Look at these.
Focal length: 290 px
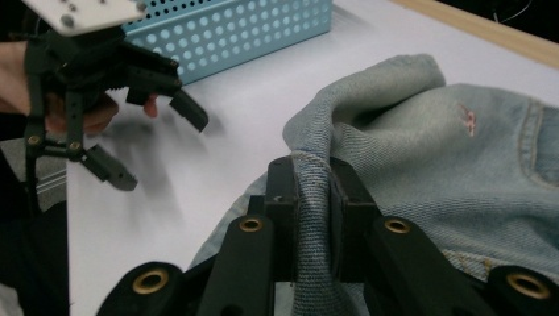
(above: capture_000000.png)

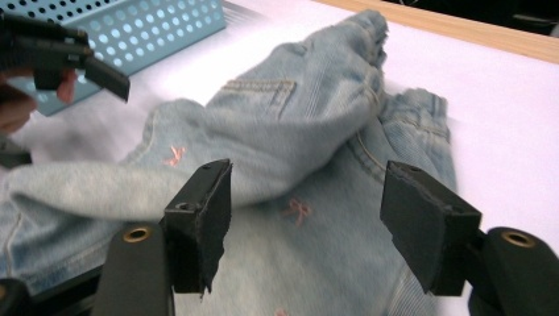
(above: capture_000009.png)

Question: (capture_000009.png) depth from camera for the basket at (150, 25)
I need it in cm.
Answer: Estimated at 35.8 cm.

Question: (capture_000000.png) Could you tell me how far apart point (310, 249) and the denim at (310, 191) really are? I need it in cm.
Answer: My estimate is 1.8 cm.

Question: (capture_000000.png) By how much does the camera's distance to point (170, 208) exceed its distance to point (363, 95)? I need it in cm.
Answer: Roughly 8.9 cm.

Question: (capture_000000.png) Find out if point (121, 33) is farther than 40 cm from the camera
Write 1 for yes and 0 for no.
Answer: 0

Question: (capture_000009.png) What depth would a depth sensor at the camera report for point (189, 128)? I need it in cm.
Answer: The depth is 19.8 cm.

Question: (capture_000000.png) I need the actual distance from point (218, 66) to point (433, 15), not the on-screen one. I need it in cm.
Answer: Approximately 35.8 cm.

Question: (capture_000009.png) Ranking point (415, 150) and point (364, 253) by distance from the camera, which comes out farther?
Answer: Point (415, 150) is further away.

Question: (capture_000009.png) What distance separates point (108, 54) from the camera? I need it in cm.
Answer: Roughly 34.4 cm.

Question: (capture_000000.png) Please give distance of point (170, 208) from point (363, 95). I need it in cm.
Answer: Approximately 18.2 cm.

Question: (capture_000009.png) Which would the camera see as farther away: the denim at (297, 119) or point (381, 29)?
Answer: Point (381, 29), it's more distant.

